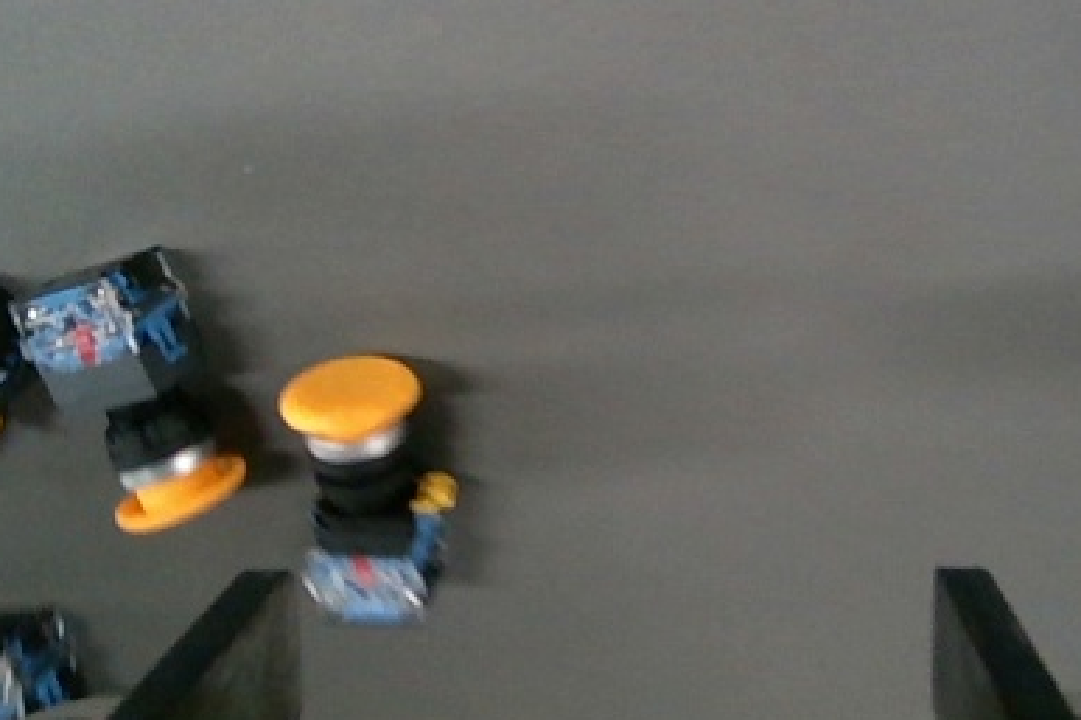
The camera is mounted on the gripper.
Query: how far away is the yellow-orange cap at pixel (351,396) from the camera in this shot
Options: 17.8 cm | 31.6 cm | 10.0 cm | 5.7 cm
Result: 31.6 cm
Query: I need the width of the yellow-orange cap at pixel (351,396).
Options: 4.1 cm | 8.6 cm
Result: 4.1 cm
